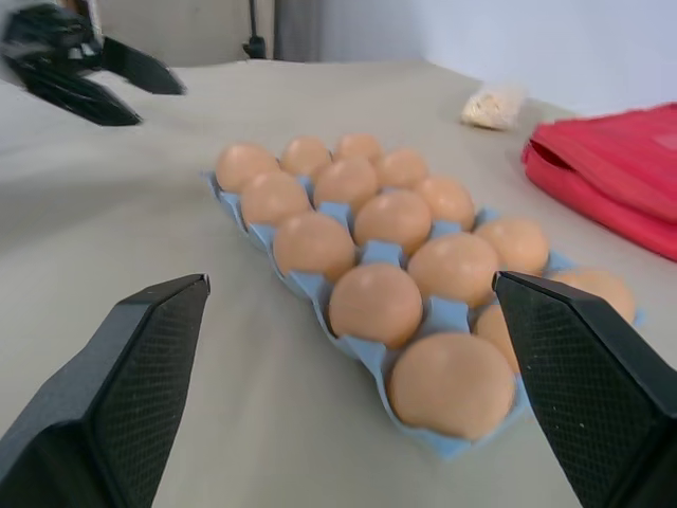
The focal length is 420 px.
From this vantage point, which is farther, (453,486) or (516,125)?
(516,125)

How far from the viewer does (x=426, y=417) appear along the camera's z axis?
0.149 meters

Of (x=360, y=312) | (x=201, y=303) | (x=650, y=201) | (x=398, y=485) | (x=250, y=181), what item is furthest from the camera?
(x=650, y=201)

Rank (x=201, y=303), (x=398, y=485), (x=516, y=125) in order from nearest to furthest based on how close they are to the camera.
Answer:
1. (x=201, y=303)
2. (x=398, y=485)
3. (x=516, y=125)

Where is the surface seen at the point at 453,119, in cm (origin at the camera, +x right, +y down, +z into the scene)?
(15.4, -17.4, 54.2)

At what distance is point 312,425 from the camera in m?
0.169

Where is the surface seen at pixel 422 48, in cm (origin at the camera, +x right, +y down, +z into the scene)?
(18.1, -41.9, 85.2)

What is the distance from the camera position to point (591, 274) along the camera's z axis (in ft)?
0.664

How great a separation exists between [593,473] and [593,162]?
1.149 ft

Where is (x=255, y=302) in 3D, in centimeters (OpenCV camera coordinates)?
(-4.3, 2.7, 22.9)

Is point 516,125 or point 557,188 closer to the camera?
point 557,188

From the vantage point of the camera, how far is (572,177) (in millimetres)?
353

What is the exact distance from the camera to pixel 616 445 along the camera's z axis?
0.062 meters

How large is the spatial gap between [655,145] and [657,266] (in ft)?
0.415

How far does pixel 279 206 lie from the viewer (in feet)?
0.790

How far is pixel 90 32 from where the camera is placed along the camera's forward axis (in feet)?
0.964

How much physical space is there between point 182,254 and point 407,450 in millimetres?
173

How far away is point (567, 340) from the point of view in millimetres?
73

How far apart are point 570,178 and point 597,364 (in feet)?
1.113

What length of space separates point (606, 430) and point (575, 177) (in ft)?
1.123

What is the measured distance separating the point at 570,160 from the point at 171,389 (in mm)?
378

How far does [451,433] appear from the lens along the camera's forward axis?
145 millimetres

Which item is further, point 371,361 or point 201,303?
point 371,361
